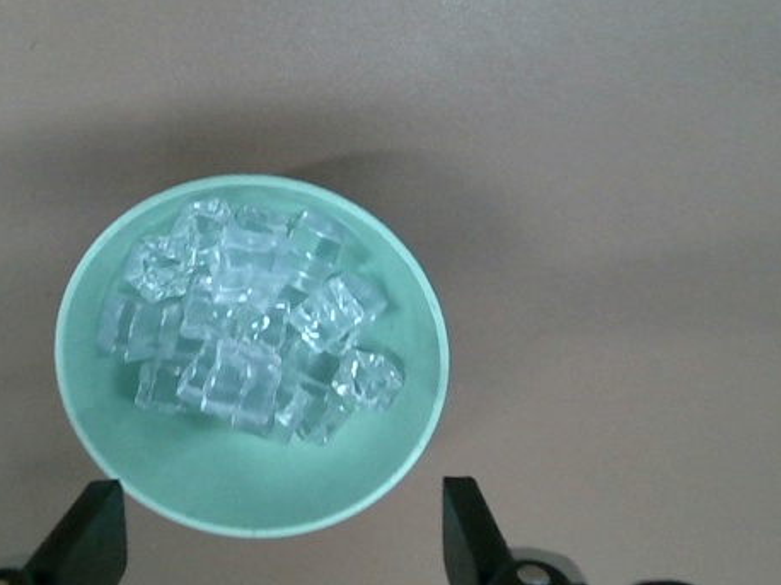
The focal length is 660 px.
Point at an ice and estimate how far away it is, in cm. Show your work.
Position in the image: (369, 381)
Opposite edges: (341, 364), (394, 394)
Apparent size = √((394 - 341)² + (394 - 364)²) = 61 px
Actual size ≈ 2.4 cm
Depth = focal length · actual size / apparent size = 660 · 2.4 / 61 = 26.0 cm
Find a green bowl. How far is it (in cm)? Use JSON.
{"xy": [214, 478], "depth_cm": 26.0}
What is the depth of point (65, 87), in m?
0.25
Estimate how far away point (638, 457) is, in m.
0.29
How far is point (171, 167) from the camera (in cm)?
26.0
